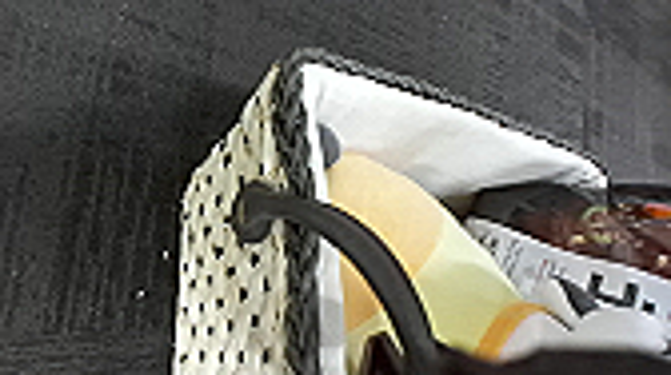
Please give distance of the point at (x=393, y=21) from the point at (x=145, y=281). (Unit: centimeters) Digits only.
45.1
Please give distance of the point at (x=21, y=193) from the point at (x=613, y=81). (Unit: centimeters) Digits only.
118.5
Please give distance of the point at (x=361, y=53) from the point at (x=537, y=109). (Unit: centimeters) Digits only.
43.5
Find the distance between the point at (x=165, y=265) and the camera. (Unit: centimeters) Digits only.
33.3
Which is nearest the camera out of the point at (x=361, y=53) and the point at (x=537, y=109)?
point at (x=361, y=53)
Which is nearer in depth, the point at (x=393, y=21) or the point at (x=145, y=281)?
point at (x=145, y=281)
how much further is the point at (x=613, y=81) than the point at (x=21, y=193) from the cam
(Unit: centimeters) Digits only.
62.8
